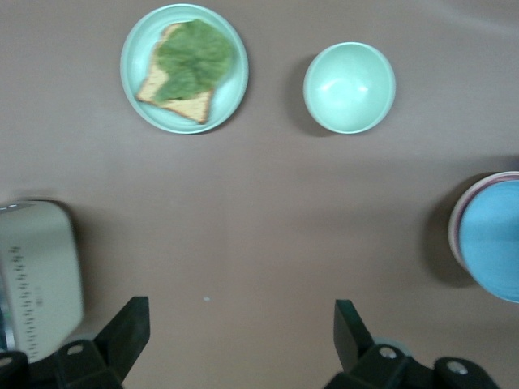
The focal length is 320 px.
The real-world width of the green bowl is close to 14 cm.
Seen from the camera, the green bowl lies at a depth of 51 cm.
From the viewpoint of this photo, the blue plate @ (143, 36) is 50 cm away.
